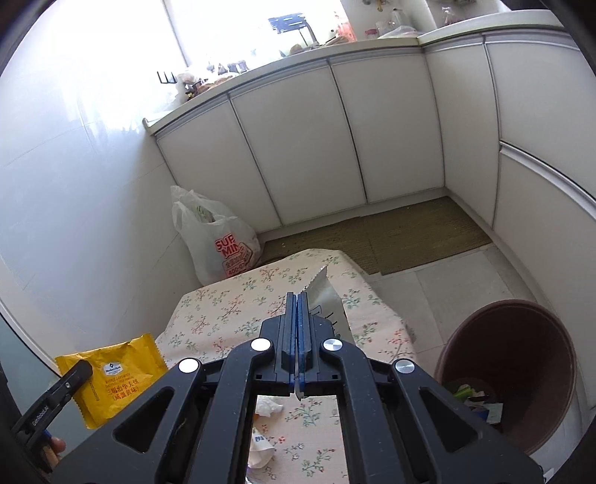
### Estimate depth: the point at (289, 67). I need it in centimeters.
66.5cm

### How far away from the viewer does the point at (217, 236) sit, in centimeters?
87.5cm

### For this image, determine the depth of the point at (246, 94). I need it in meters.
0.727m

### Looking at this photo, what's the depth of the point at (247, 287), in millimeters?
534mm

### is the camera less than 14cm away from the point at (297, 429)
nope

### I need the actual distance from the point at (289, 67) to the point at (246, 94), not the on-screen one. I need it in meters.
0.196m

